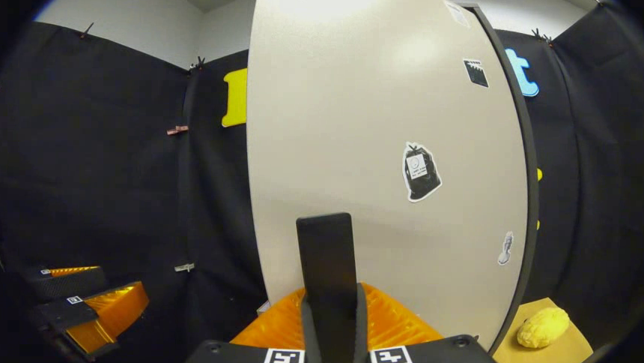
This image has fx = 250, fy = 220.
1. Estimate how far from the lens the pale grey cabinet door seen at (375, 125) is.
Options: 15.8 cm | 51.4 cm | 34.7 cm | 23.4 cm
15.8 cm
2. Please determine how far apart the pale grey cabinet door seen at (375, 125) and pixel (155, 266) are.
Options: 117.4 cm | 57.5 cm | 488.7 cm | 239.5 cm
117.4 cm
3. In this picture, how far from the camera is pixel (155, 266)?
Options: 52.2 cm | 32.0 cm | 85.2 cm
85.2 cm
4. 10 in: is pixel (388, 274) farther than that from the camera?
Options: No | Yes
No
